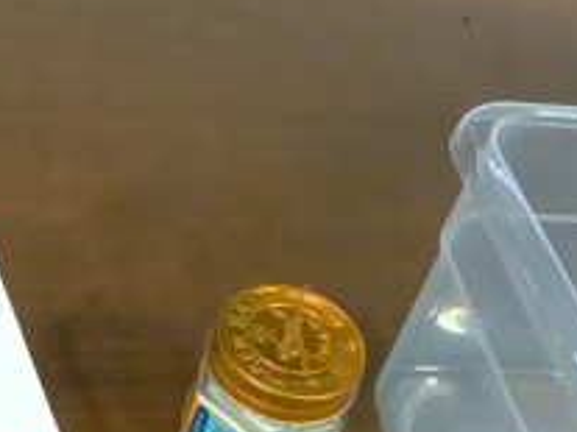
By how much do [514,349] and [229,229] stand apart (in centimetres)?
14.2

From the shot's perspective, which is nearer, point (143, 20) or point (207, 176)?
point (207, 176)

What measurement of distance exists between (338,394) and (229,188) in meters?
0.144

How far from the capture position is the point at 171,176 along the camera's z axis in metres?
0.358

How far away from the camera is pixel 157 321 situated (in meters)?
0.298

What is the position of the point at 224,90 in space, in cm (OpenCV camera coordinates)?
(-3.0, -5.6, 41.5)

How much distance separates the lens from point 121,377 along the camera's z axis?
276 mm

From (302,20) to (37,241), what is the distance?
0.713 feet

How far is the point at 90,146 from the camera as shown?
1.177 ft

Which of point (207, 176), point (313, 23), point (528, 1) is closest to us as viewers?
point (207, 176)

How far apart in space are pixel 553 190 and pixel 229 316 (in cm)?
9.3

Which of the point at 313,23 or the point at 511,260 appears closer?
the point at 511,260

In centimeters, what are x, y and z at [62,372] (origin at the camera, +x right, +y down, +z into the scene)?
(-6.9, 4.8, 27.1)

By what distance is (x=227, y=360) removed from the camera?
0.232 metres

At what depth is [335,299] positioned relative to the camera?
33.1 centimetres

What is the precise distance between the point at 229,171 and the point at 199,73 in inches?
2.77

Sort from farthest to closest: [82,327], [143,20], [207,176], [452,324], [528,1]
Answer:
1. [528,1]
2. [143,20]
3. [207,176]
4. [82,327]
5. [452,324]

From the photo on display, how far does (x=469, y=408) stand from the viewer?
245 mm

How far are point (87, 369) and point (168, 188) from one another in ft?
0.322

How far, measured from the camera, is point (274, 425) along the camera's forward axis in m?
0.233

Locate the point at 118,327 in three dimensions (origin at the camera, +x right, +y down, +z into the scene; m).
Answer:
(-0.055, 0.036, 0.291)

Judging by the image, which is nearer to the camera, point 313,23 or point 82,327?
point 82,327

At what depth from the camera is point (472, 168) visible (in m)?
0.239
